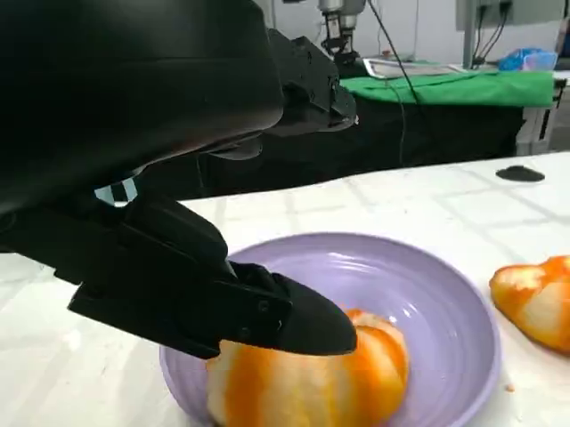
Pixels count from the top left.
(1) need distance the spot at pixel (290, 393) to the green cloth at pixel (454, 87)
[cm]
Solution: ~77.5 centimetres
(2) Quick one: the spot at pixel (481, 262) or the green cloth at pixel (454, 87), which is farther out from the camera?
Solution: The green cloth at pixel (454, 87)
(3) More than 38 centimetres between the camera and the spot at pixel (441, 112)? (yes/no)
Solution: Yes
(4) Is it the case that the spot at pixel (347, 266) lies farther from the camera than the spot at pixel (452, 15)? (yes/no)
Solution: No
(5) Do you think the spot at pixel (537, 123) or the spot at pixel (290, 393) is closer to the camera?
Solution: The spot at pixel (290, 393)
